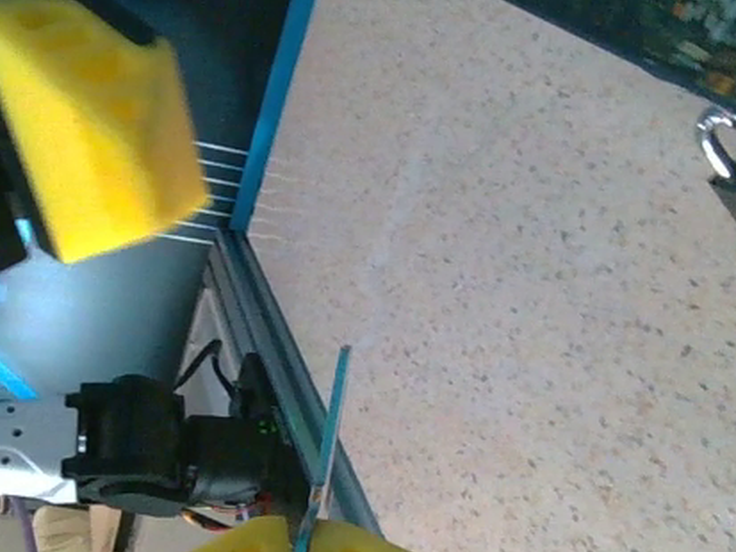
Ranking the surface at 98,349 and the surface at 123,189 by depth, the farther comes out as the surface at 98,349.
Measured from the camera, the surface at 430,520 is 343 millimetres away.
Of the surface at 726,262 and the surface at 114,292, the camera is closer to the surface at 726,262.
